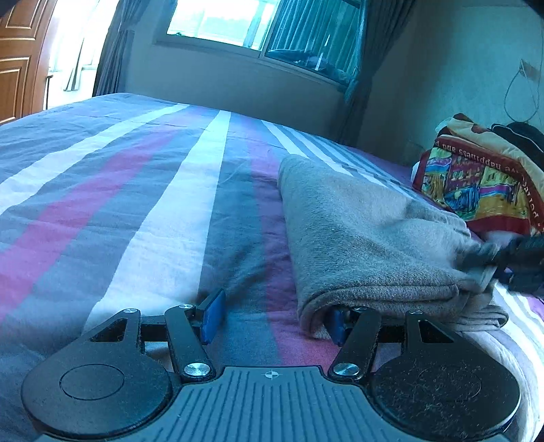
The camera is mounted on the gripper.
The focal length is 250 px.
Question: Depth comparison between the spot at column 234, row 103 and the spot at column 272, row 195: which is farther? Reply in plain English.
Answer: Comparing how far the spot at column 234, row 103 and the spot at column 272, row 195 are from the camera, the farther is the spot at column 234, row 103.

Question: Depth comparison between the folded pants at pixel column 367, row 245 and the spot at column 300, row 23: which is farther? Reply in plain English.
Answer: Comparing how far the folded pants at pixel column 367, row 245 and the spot at column 300, row 23 are from the camera, the farther is the spot at column 300, row 23.

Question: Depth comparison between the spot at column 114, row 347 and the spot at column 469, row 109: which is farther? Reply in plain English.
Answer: Comparing how far the spot at column 114, row 347 and the spot at column 469, row 109 are from the camera, the farther is the spot at column 469, row 109.

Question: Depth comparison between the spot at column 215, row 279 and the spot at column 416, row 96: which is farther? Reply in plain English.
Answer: Comparing how far the spot at column 215, row 279 and the spot at column 416, row 96 are from the camera, the farther is the spot at column 416, row 96.

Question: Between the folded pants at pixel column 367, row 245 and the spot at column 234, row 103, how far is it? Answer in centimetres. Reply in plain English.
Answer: A straight line from the spot at column 234, row 103 to the folded pants at pixel column 367, row 245 would be 188.5 centimetres long.

